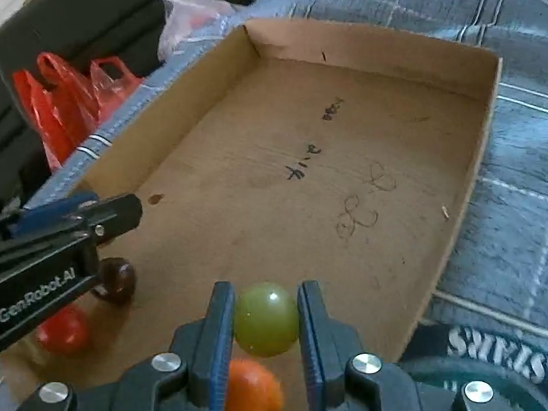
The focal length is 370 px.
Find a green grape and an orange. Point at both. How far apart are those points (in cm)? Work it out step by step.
Green grape: pixel (265, 310), depth ≈ 10.4 cm
Orange: pixel (255, 398), depth ≈ 11.8 cm
Offset across the image ≈ 3.8 cm
Depth offset = 11.8 - 10.4 = 1.4 cm
Distance = sqrt(offset across the image^2 + depth offset^2) = sqrt(3.8^2 + 1.4^2) = 4.0 cm
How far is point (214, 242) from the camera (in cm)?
19.9
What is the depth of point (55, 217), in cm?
16.6
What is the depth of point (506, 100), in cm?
19.1
